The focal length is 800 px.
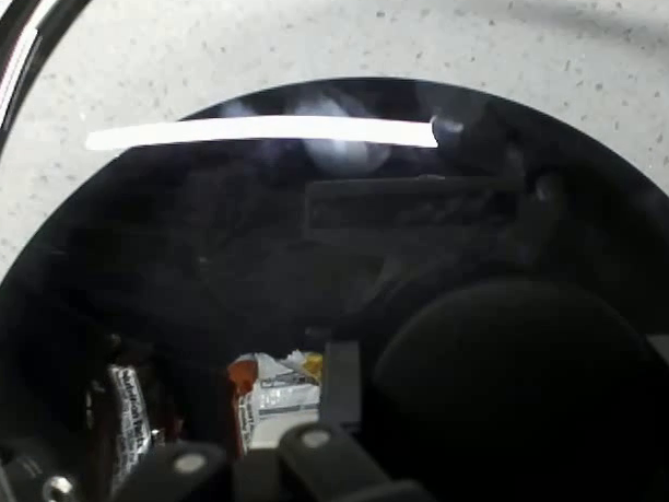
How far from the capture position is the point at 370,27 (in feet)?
0.996

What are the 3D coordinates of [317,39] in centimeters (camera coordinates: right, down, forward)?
(-0.6, -7.9, 30.4)

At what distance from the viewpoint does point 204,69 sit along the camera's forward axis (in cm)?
30.7

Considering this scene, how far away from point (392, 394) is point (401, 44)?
0.622 feet

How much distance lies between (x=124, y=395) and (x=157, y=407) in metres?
0.014

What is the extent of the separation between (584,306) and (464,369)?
2.6 cm

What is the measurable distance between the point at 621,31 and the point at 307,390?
179mm

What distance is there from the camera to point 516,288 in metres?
0.152

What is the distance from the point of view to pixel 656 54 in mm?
304

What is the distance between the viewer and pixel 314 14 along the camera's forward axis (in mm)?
303

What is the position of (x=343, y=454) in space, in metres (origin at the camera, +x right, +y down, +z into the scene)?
(0.001, 0.030, 0.117)

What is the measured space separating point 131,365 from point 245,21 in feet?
0.441

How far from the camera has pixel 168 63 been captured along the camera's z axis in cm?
30.7

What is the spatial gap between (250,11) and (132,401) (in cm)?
15.1

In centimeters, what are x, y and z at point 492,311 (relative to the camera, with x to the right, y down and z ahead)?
(3.0, 1.2, 15.1)

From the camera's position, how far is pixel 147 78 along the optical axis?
30.7 centimetres

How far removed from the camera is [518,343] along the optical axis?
0.148 m

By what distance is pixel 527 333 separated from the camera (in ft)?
0.489
